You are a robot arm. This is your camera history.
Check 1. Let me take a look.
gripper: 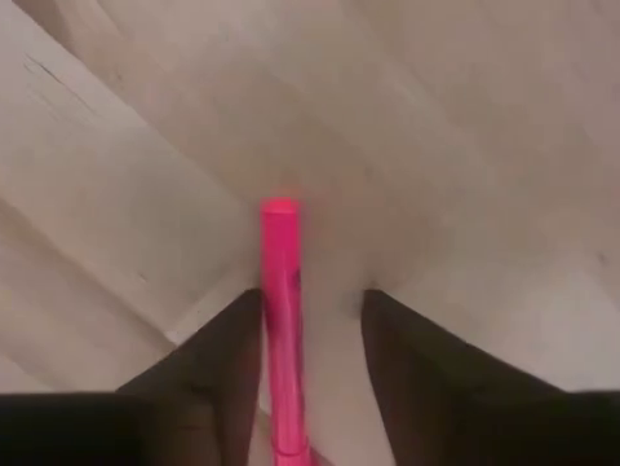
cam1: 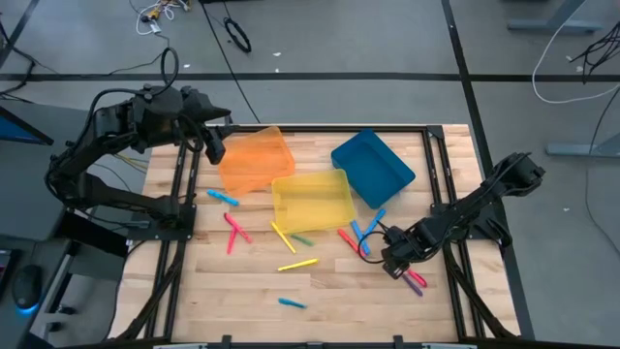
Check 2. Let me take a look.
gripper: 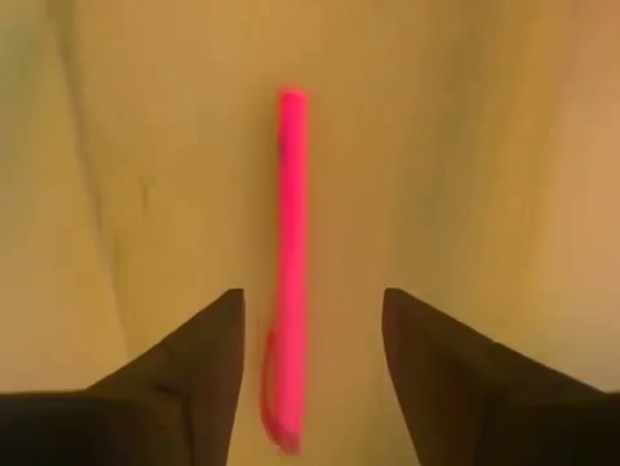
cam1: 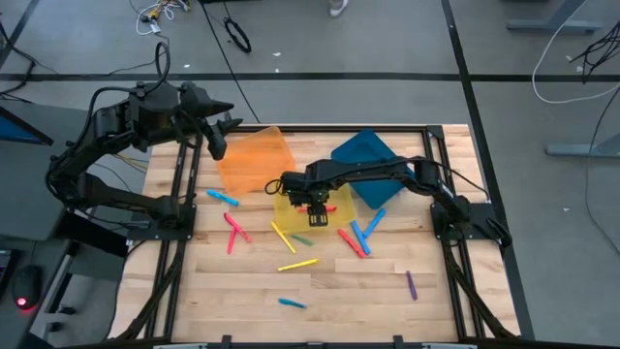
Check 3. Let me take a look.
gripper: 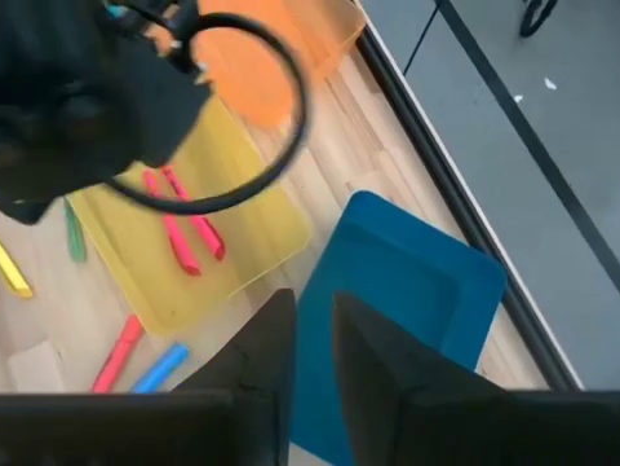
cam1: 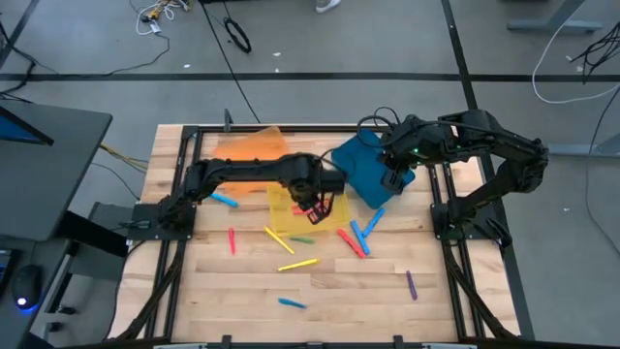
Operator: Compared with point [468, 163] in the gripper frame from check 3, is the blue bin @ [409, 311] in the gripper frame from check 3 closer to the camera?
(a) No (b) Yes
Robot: (b)
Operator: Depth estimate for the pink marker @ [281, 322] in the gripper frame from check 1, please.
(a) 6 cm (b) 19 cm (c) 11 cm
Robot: (c)
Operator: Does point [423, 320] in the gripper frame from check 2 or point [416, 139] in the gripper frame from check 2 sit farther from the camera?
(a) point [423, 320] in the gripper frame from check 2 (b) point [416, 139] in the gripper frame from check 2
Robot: (b)
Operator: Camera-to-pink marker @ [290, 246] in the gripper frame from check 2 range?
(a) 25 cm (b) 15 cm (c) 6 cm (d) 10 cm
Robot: (b)
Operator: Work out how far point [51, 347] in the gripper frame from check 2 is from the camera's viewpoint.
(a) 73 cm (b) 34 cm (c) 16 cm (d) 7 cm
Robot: (c)
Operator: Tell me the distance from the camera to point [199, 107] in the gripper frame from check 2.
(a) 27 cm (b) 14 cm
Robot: (b)
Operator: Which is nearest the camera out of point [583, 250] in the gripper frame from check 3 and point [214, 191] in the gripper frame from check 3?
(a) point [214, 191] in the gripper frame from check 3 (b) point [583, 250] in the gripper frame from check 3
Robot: (a)
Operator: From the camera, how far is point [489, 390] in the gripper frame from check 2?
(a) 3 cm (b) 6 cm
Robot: (b)
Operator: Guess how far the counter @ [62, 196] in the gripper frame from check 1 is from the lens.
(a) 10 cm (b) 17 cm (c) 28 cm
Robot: (a)
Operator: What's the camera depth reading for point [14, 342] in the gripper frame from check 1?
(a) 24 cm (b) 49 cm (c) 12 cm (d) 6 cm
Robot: (c)
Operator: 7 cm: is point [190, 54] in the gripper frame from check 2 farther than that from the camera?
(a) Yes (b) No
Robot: (a)
